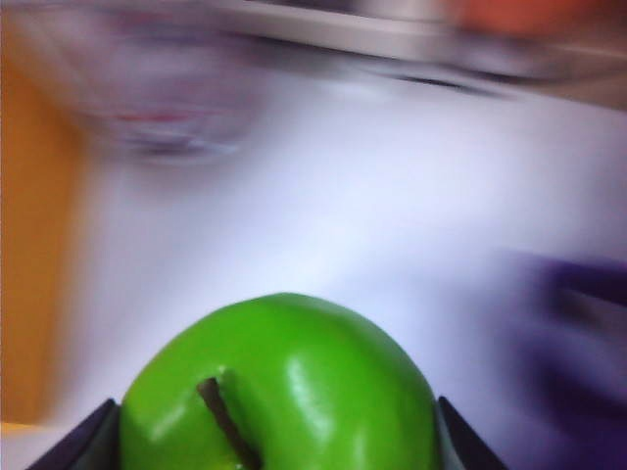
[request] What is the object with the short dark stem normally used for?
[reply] Eating, or decoration if fake
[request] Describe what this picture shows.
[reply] A shiny green apple-like fruit with a dark stem is seen up close at the gripper, above a blurry white surface with an orange item on the left, a clear container at the upper left and a dark purple shape on the right.
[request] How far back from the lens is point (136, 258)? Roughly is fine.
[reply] 200 mm
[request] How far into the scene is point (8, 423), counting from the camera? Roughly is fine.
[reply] 162 mm
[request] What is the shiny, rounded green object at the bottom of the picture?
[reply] It is a green apple, either real or a replica.
